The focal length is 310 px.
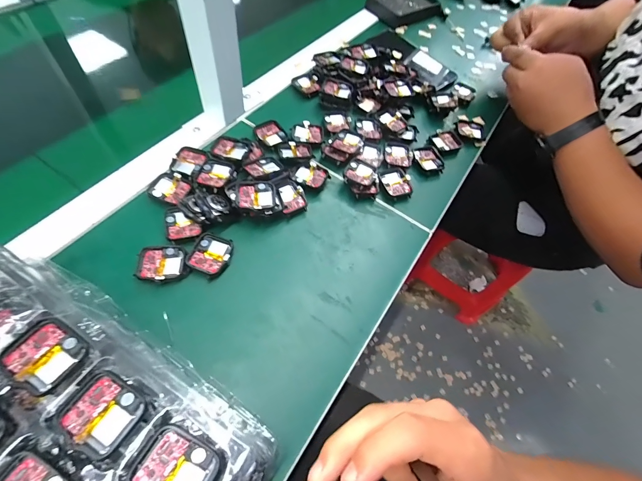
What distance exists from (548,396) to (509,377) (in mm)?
145

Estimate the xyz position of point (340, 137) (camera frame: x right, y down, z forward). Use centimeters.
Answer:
(2.6, -13.7, 41.4)

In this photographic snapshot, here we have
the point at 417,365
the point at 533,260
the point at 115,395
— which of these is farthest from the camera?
the point at 417,365

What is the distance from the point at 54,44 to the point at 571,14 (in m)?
0.91

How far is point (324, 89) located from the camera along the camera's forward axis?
0.45 m

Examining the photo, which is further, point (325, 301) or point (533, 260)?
point (533, 260)

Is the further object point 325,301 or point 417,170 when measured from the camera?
point 417,170

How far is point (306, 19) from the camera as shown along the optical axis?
1.70 m

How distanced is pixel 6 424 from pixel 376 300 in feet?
0.93

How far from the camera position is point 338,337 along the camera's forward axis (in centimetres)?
29.3

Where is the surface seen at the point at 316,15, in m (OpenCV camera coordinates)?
(-0.027, -1.195, 1.674)

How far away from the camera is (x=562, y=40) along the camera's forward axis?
0.50 metres

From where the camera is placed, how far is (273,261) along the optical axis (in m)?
0.33

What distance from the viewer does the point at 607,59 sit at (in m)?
0.52

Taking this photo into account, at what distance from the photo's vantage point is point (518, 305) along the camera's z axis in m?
1.22

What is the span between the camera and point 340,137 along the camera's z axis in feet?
1.36

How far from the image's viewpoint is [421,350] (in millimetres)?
1047

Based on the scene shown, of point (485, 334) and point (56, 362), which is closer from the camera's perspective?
point (56, 362)

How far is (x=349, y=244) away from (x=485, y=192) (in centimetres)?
48.7

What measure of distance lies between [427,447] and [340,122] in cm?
40.0

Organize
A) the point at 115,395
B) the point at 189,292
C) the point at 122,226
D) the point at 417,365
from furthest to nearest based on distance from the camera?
the point at 417,365, the point at 122,226, the point at 189,292, the point at 115,395

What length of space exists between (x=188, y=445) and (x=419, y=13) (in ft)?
2.60

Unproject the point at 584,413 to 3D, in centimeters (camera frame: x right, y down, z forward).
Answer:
(89.2, 59.0, 103.6)
